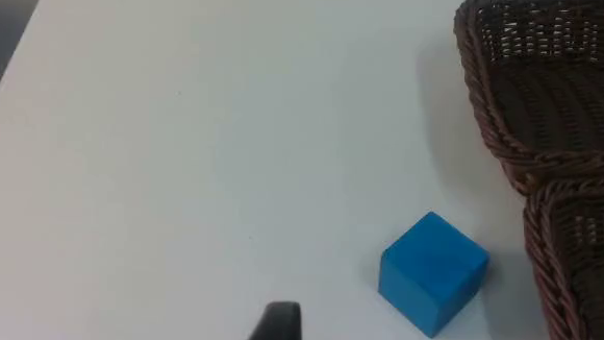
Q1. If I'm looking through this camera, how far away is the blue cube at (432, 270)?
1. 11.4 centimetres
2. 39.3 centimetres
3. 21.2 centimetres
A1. 2. 39.3 centimetres

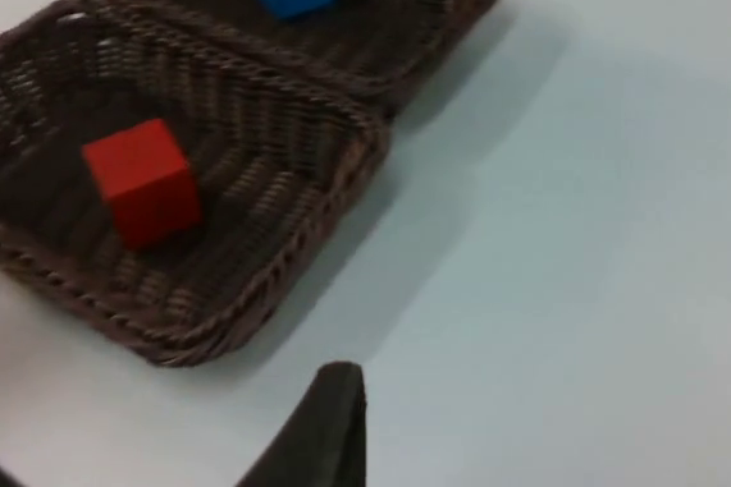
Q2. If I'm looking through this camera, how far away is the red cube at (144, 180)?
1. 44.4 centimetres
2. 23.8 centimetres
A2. 1. 44.4 centimetres

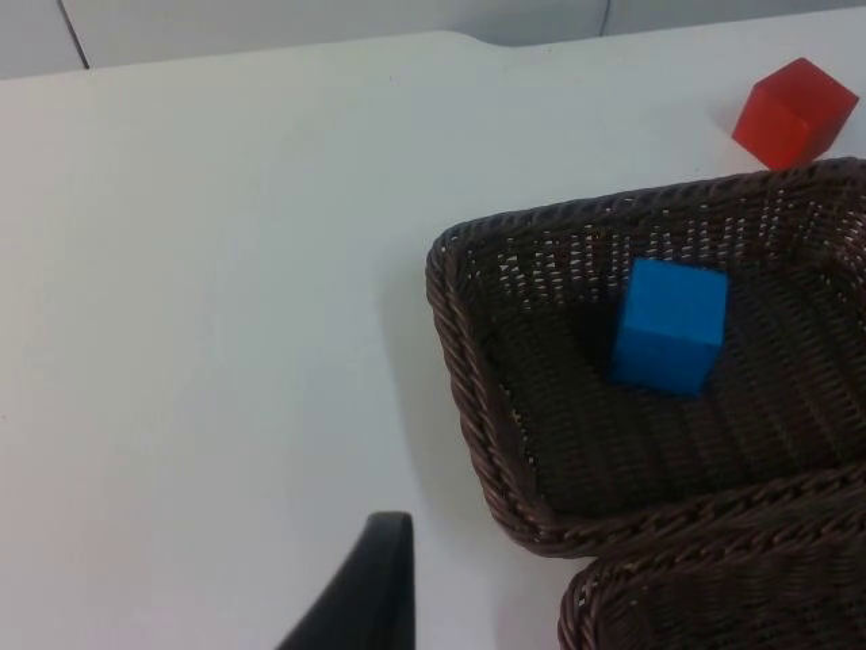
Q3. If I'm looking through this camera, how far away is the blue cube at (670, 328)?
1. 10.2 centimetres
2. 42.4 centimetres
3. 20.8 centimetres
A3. 2. 42.4 centimetres

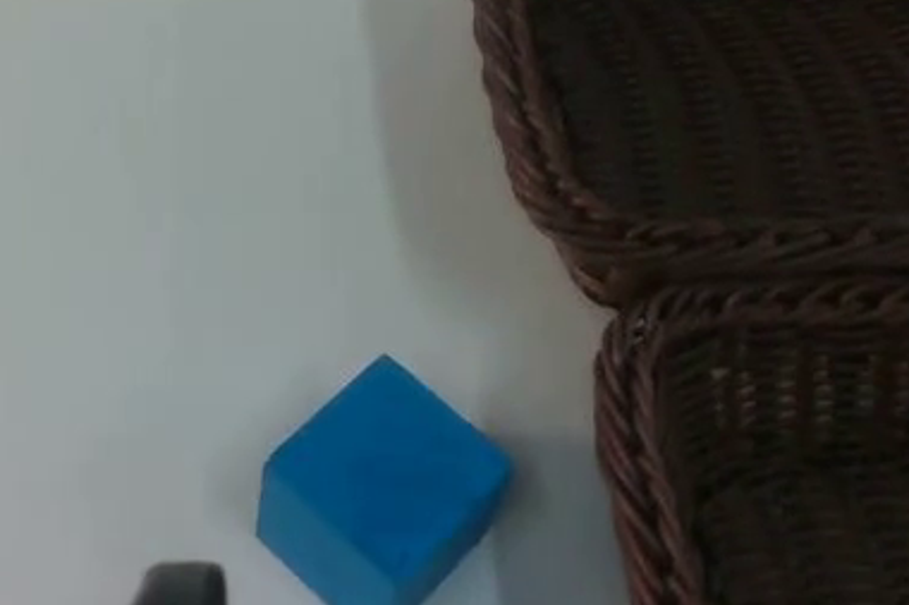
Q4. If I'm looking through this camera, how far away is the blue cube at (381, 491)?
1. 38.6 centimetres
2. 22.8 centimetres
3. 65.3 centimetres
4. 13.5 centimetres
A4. 1. 38.6 centimetres

